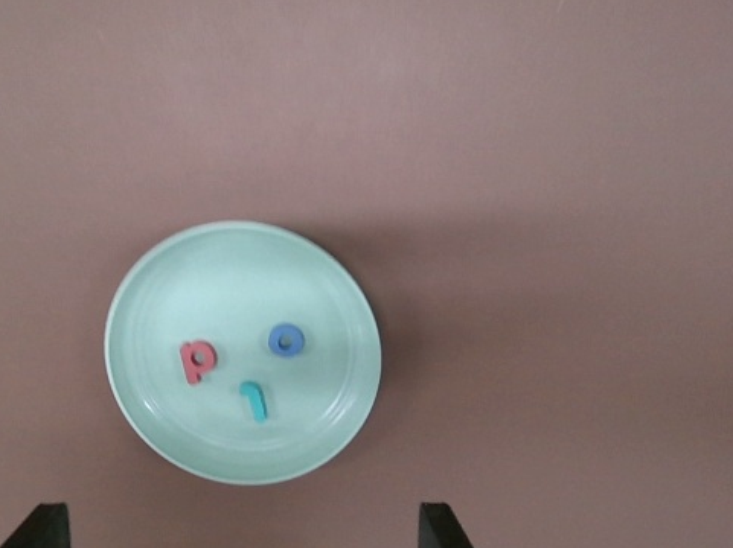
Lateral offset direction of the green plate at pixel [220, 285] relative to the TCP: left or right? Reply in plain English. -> The green plate at pixel [220, 285] is positioned to the gripper's left.
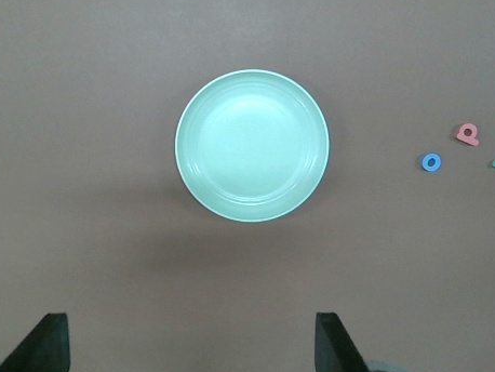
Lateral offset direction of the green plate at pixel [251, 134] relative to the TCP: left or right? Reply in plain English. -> The green plate at pixel [251, 134] is positioned to the gripper's right.
